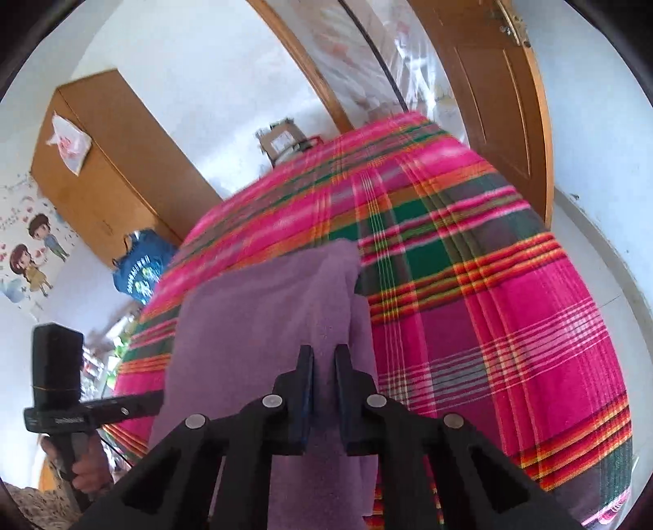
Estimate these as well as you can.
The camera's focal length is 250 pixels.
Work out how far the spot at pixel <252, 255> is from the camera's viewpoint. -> Approximately 36.6 cm
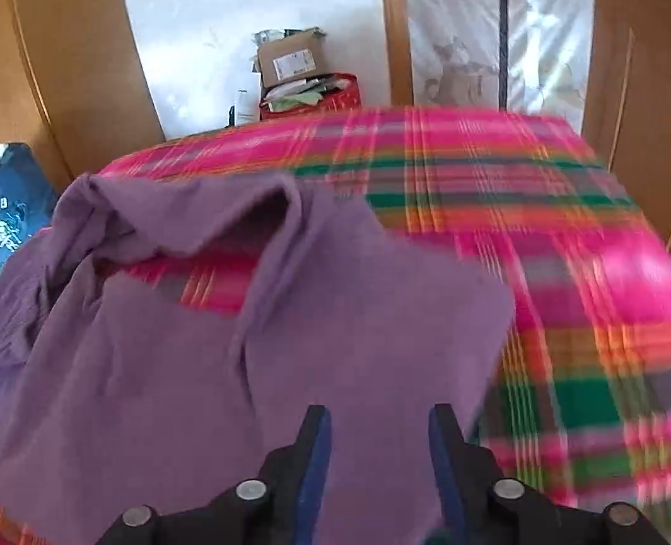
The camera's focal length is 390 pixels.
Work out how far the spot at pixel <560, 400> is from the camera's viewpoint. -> Approximately 16.3 cm
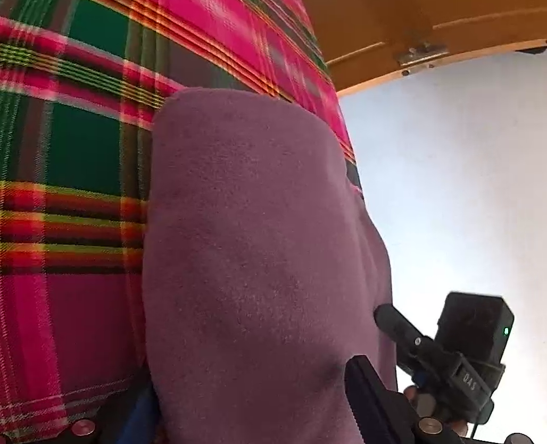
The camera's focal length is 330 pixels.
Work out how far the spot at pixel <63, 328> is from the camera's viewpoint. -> Approximately 8.4 cm
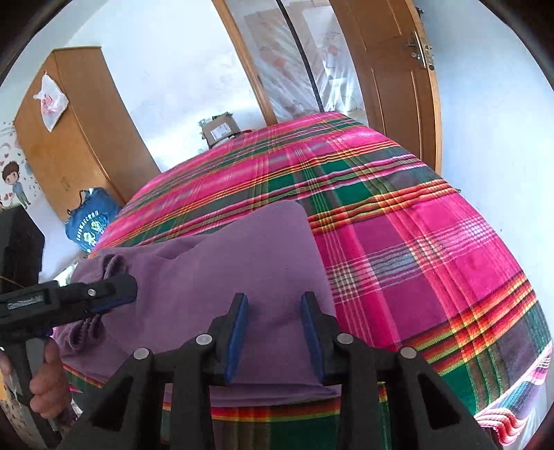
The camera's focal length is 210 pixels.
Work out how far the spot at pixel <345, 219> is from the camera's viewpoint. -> Approximately 19.1 cm
